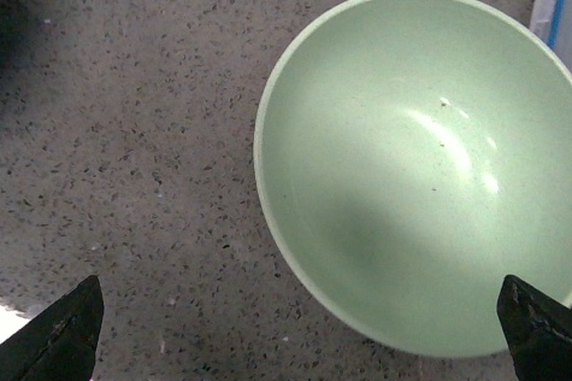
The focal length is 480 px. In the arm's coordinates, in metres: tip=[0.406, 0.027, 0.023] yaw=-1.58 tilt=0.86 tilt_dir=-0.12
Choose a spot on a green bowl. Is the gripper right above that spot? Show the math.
Green bowl: pixel (432, 169)
Where the gripper would land: (235, 315)
Gap right in the image ~ 0.086 m
Gap up in the image ~ 0.066 m
Image right, in the arm's axes = (cos(yaw), sin(yaw)) = (cos(-1.58), sin(-1.58)) = (-0.009, -1.000)
Image up, in the arm's axes = (-sin(yaw), cos(yaw)) = (1.000, -0.009)
Move = gap right * image right + gap up * image up = 0.086 * (-0.009, -1.000) + 0.066 * (1.000, -0.009) = (0.065, -0.087) m
Target = tip + move = (0.406, 0.027) + (0.065, -0.087) = (0.471, -0.060) m
Distance to move = sqrt(0.065**2 + (-0.087)**2) = 0.109 m
Lined up (within 0.02 m)? 0.109 >= 0.02, so no
